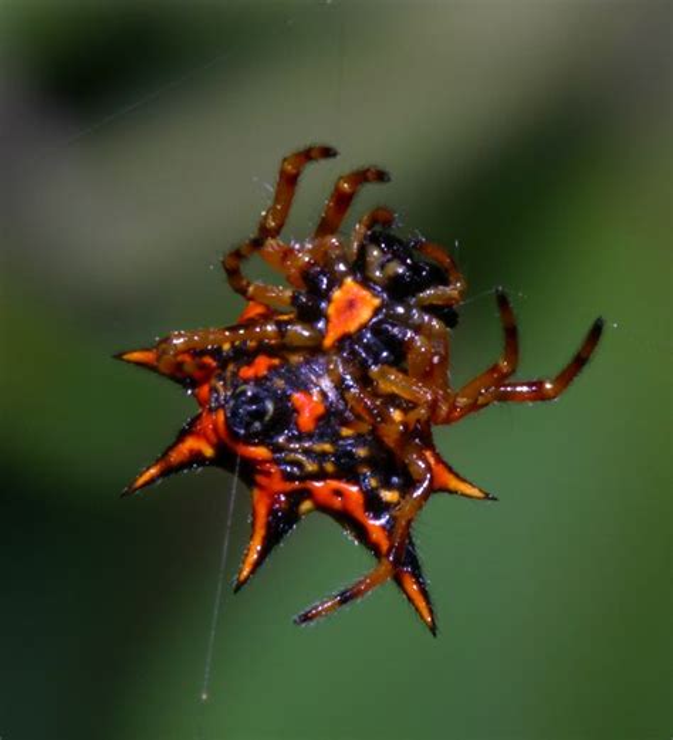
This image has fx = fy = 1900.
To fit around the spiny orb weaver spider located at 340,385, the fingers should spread 0.013 m.
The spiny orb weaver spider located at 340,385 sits 0.056 m from the camera.
